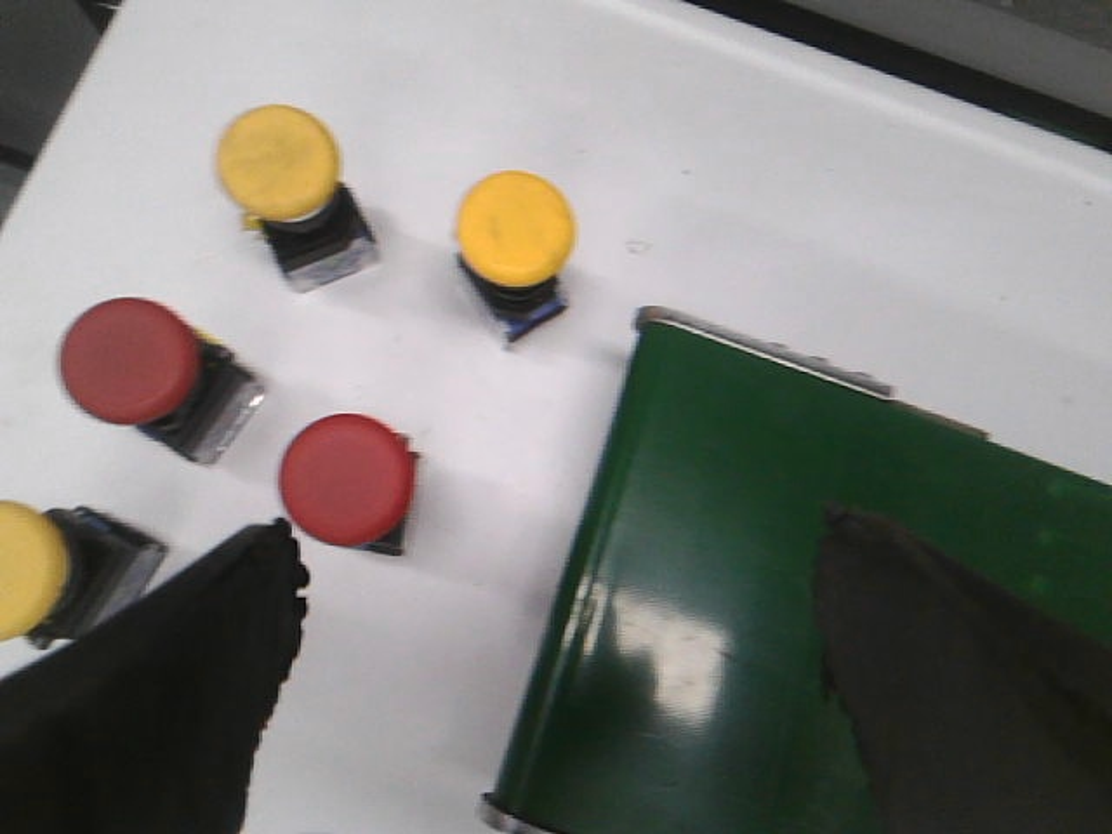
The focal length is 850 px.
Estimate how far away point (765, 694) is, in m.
0.24
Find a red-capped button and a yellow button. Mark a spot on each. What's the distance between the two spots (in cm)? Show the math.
Red-capped button: pixel (129, 351), depth ≈ 24.7 cm
Yellow button: pixel (515, 225), depth ≈ 26.5 cm
Offset in the image plane ≈ 11.7 cm
Depth offset = 26.5 - 24.7 = 1.8 cm
Straight-line distance = sqrt(offset in the image plane^2 + depth offset^2) = sqrt(11.7^2 + 1.8^2) = 11.8 cm
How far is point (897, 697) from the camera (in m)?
0.10
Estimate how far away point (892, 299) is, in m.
0.35
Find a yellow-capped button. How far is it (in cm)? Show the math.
Position in the image: (32, 546)
Edge pixels: (34, 511), (34, 626)
Size in pixels = 626 - 511 = 115 px
Physical size ≈ 3.1 cm
Distance = focal length * physical size / size in pixels = 850 * 3.1 / 115 = 22.9 cm
